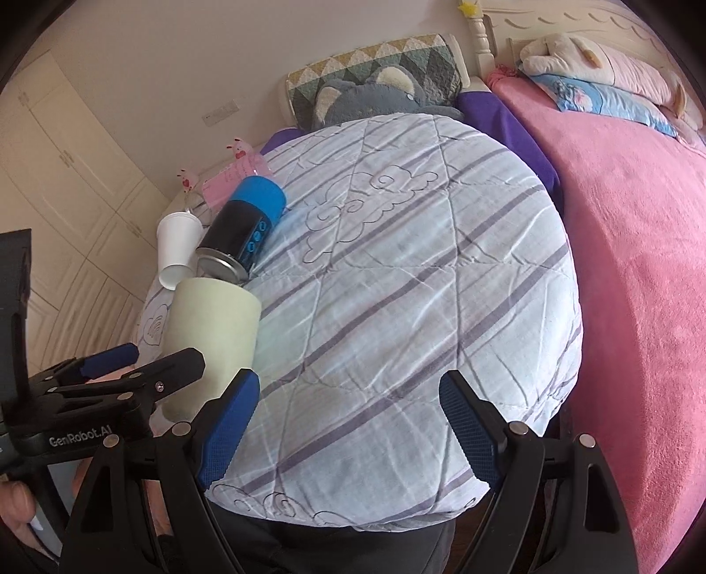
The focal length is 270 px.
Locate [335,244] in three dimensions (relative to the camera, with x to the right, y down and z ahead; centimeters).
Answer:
(-1.1, -5.3, 24.4)

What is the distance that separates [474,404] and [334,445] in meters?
0.099

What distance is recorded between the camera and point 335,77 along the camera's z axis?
0.754 metres

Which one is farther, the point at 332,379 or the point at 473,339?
the point at 332,379

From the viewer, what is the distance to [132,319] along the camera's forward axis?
1476mm

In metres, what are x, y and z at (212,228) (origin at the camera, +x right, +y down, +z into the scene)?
(-0.136, -0.074, 0.242)

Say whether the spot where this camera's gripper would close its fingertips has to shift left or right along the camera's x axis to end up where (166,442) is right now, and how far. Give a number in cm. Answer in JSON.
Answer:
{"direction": "left", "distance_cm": 5.6}

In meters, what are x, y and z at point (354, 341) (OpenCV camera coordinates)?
(0.005, 0.026, 0.184)

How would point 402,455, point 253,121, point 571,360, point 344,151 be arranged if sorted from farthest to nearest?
point 253,121 > point 344,151 > point 571,360 > point 402,455

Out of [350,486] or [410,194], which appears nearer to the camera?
[350,486]

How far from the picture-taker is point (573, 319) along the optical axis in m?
0.152

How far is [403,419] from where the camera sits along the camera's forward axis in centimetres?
14.4

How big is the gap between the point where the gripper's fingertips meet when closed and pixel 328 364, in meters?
0.055

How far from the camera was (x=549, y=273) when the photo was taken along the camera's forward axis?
154 mm

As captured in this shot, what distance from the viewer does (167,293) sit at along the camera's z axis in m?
0.326

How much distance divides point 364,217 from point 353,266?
0.058m

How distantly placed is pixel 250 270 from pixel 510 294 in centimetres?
23.9

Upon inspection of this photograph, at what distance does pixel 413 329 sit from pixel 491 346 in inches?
2.02

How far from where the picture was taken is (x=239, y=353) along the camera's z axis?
18.1 cm

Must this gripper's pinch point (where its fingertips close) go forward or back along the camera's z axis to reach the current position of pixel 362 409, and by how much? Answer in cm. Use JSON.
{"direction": "forward", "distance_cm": 2.7}

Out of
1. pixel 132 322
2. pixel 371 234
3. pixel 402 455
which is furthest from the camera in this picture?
pixel 132 322

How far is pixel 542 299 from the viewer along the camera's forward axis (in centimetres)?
14.8

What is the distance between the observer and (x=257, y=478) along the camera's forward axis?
0.155m

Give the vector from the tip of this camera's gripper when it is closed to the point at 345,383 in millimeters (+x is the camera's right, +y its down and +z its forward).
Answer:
(-2, 16, 41)

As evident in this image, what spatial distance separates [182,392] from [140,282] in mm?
1979

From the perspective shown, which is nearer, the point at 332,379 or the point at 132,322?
the point at 332,379

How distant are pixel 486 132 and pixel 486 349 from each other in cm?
61.4
